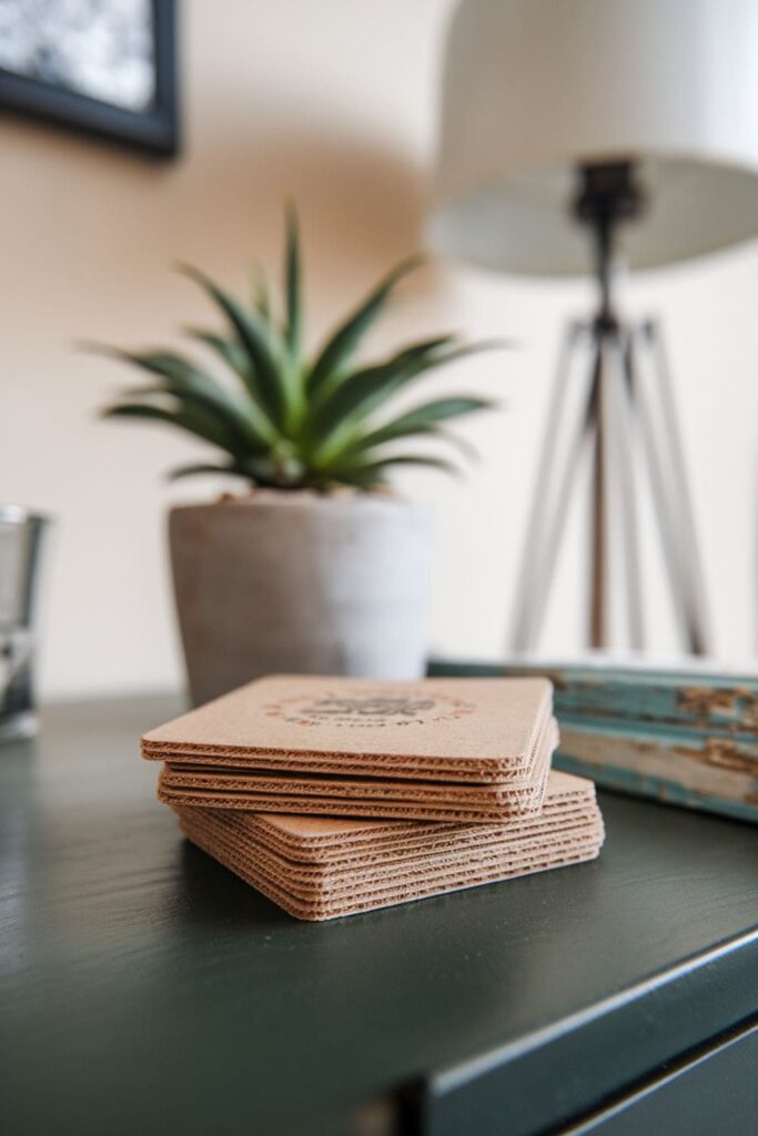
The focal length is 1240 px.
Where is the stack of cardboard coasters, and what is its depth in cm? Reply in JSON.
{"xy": [374, 789], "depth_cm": 31.1}
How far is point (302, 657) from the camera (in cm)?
48.1
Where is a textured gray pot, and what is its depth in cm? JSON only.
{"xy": [299, 587], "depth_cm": 47.6}
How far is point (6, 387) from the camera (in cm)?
67.4
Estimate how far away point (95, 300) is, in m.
0.713
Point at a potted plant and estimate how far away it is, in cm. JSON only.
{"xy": [299, 490], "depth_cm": 52.0}
